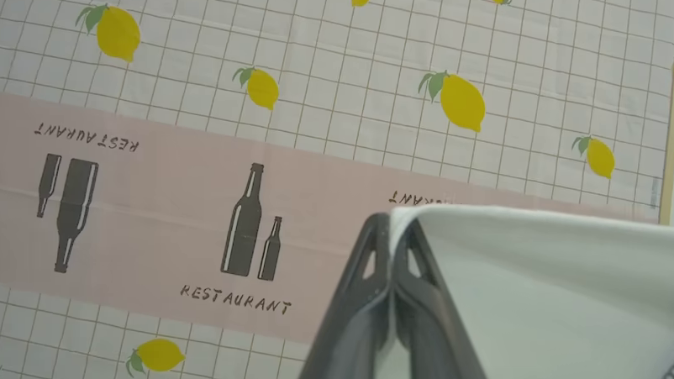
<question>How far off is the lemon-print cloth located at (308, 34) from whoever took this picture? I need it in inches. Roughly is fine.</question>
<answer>30 in</answer>
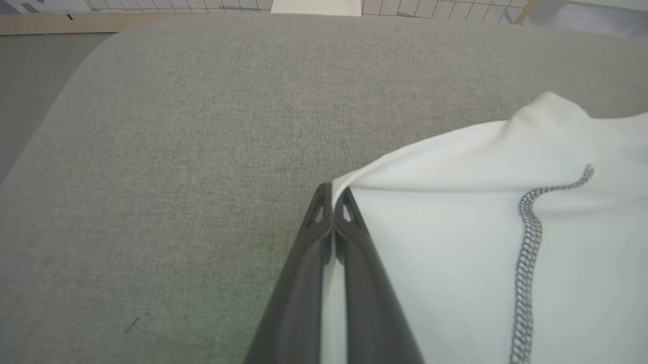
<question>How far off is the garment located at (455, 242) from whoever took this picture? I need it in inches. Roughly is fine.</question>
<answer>5 in</answer>
